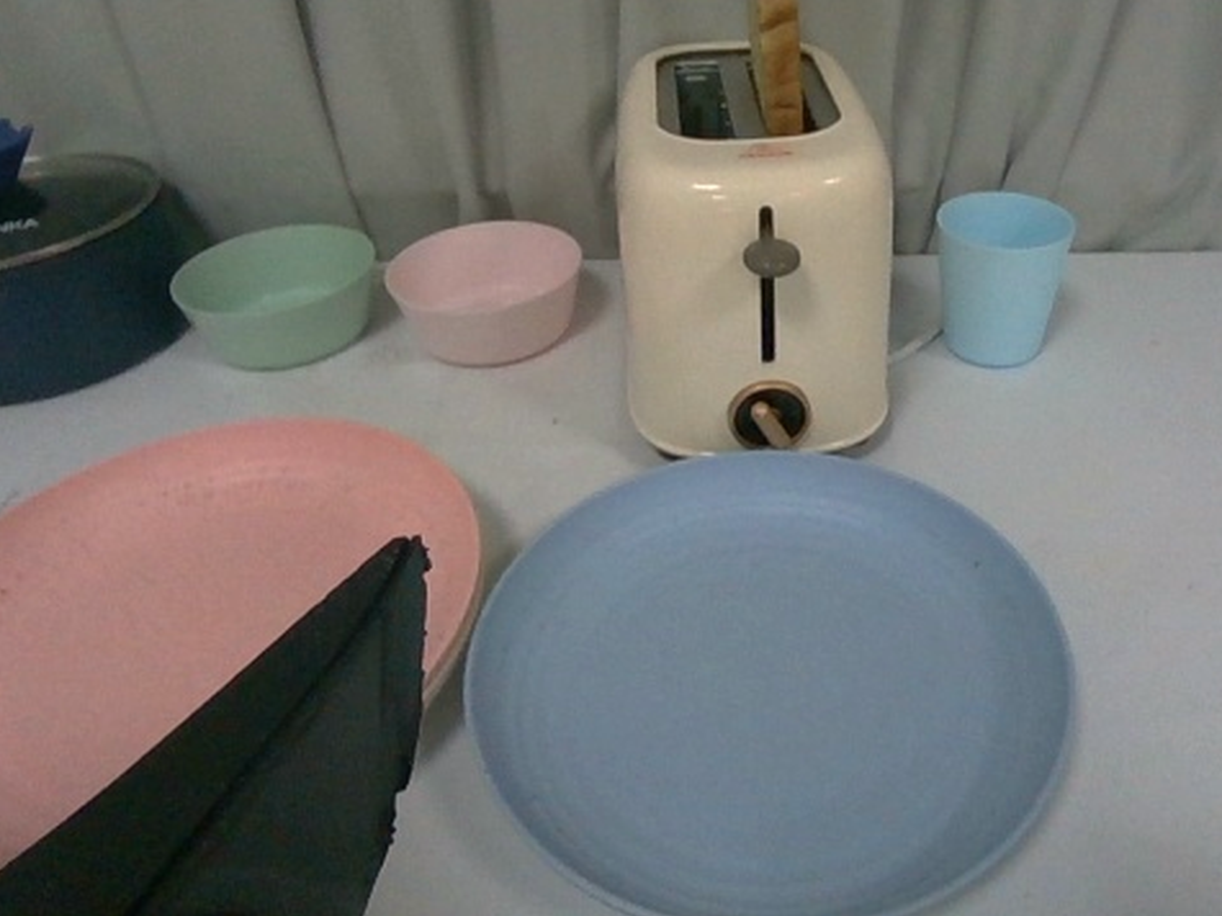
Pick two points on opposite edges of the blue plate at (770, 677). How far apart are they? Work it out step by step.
Physical size ≈ 22.1 cm
Opposite edges: (466, 685), (1074, 685)
Size in pixels = 1074 - 466 = 608 px
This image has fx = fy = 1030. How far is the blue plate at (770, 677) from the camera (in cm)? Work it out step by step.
Distance = focal length * physical size / size in pixels = 1030 * 22.1 / 608 = 37.4 cm
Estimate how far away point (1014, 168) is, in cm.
65.9
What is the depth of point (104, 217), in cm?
58.2
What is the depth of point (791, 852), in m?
0.335
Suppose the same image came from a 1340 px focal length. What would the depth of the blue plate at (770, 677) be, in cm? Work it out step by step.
Distance = focal length * physical size / size in pixels = 1340 * 22.1 / 608 = 48.7 cm
